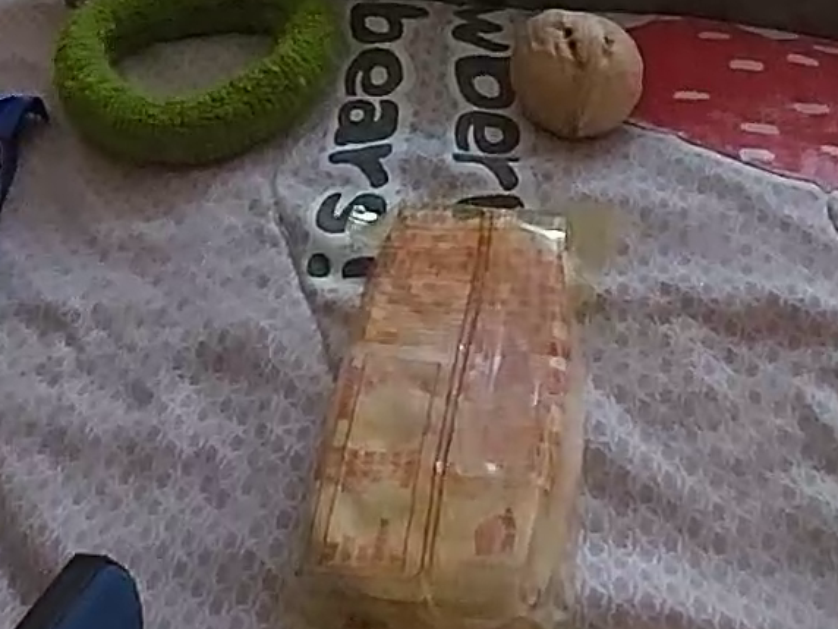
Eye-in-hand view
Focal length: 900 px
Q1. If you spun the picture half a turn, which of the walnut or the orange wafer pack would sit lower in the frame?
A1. the walnut

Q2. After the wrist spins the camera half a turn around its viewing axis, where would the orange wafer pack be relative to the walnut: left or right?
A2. right

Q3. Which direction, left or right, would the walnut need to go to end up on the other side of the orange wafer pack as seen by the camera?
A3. left

